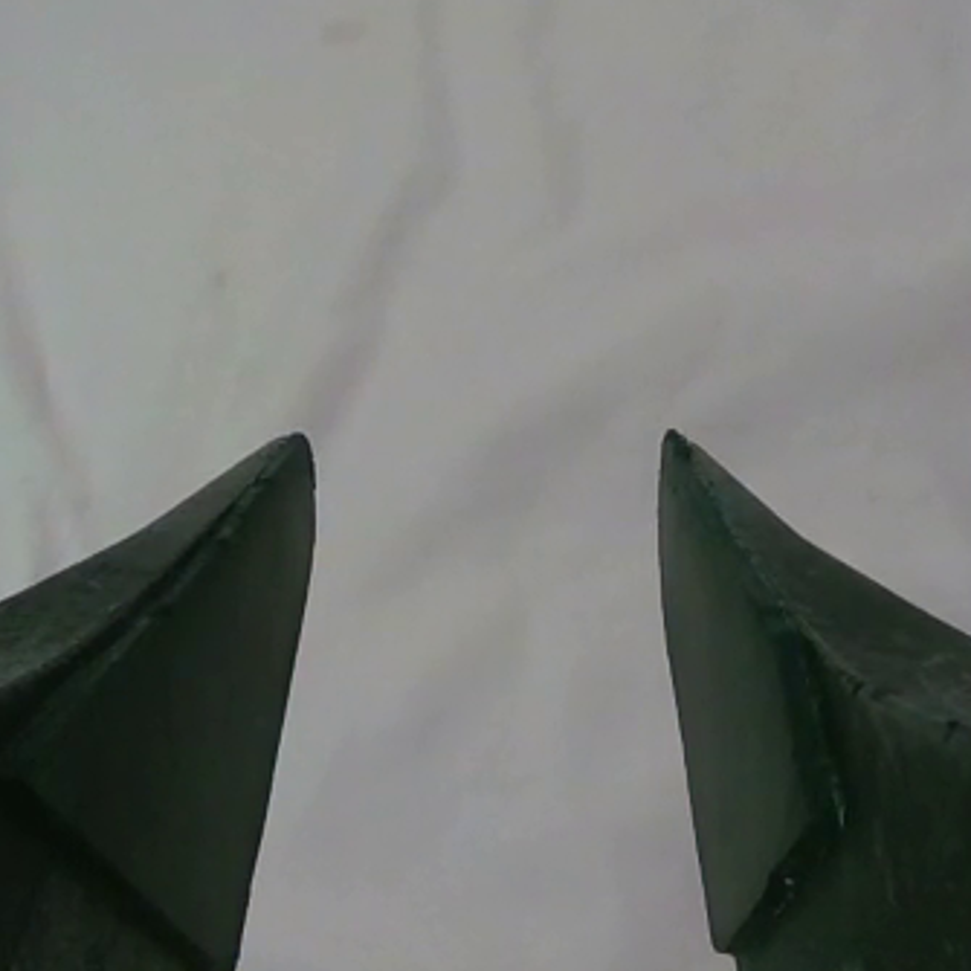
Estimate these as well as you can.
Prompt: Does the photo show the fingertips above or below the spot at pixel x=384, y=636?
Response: above

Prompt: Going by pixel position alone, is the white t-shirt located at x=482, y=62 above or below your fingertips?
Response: above

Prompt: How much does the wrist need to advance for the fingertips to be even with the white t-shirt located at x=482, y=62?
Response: about 169mm

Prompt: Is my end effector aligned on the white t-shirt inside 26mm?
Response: no

